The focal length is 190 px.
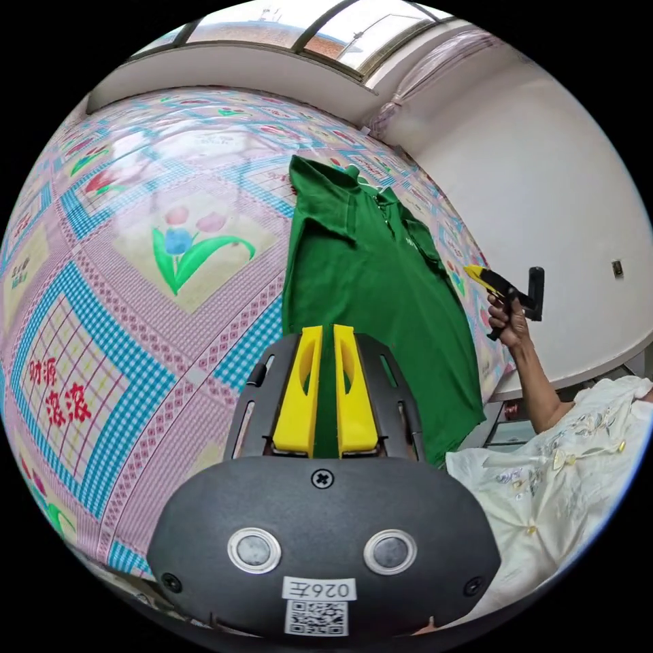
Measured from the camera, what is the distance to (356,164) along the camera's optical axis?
0.601 meters

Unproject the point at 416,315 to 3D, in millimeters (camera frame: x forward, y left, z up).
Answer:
(384, -188, 37)

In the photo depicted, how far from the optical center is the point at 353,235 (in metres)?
0.373

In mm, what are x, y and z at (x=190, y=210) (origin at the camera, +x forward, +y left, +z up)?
(224, 224, 198)

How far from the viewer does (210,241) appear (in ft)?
0.750

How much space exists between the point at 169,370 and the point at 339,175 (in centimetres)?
58.2

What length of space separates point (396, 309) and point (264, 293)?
24.4cm

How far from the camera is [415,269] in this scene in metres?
0.460

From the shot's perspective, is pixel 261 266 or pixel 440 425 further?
pixel 440 425

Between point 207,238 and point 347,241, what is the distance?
25.4 centimetres

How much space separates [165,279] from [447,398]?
56.7cm

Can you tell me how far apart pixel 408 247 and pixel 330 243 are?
289mm

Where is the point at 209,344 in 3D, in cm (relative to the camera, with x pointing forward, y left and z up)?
(19.3, 13.5, -1.3)

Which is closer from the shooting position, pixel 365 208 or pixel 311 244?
pixel 311 244

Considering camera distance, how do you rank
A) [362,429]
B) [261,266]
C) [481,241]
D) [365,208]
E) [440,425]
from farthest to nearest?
[481,241]
[365,208]
[440,425]
[261,266]
[362,429]

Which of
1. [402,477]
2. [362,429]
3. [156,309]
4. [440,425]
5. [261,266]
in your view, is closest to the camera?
[402,477]

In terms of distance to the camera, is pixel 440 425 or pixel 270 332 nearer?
pixel 270 332

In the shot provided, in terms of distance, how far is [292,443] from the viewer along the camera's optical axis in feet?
0.203

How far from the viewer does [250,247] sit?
0.256 meters

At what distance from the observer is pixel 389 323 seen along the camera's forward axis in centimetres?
33.4

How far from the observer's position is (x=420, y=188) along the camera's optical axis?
1017 millimetres

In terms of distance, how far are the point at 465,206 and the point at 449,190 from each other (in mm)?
213

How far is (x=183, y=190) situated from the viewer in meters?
0.226
